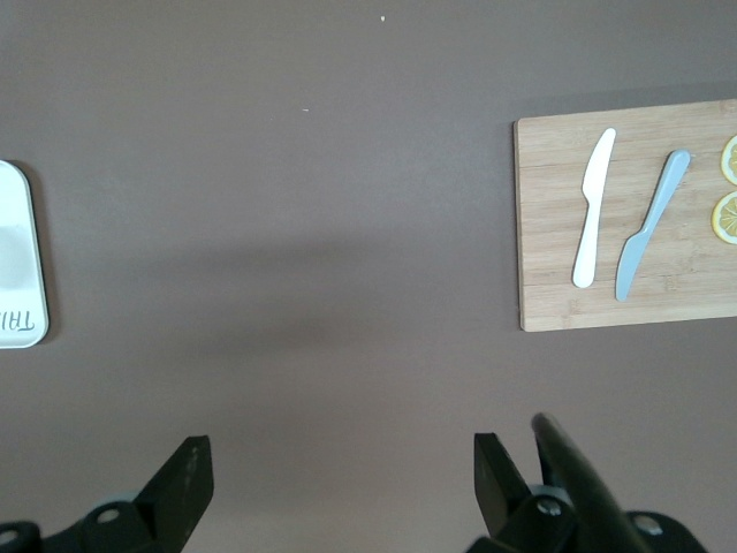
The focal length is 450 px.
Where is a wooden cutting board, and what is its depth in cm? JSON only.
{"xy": [684, 281], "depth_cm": 49.8}
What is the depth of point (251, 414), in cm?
54.9
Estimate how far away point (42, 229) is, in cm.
51.6
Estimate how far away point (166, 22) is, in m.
0.476
